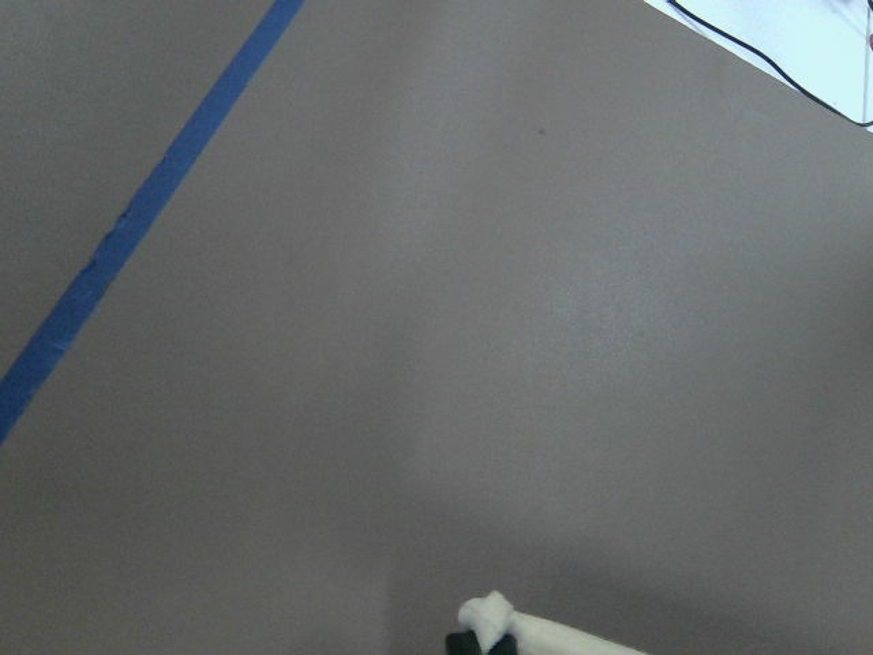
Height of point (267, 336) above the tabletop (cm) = 0.0
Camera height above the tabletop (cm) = 20.8
